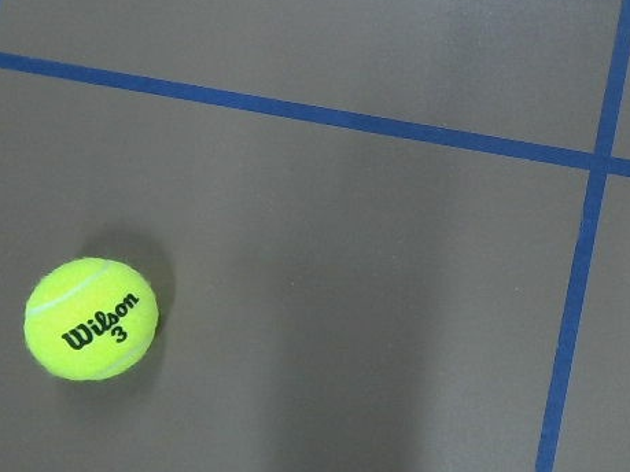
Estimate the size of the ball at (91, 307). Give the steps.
Real size ≈ 6.5 cm
Endpoints: (91, 258), (91, 379)
Size in pixels = 379 - 258 = 121 px
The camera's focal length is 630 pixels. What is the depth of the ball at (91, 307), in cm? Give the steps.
Distance = focal length * real size / size in pixels = 630 * 6.5 / 121 = 33.8 cm
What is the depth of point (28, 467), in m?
0.40
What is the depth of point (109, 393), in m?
0.39
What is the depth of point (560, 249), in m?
0.37
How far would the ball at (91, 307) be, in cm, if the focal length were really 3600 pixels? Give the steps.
Distance = focal length * real size / size in pixels = 3600 * 6.5 / 121 = 193.4 cm
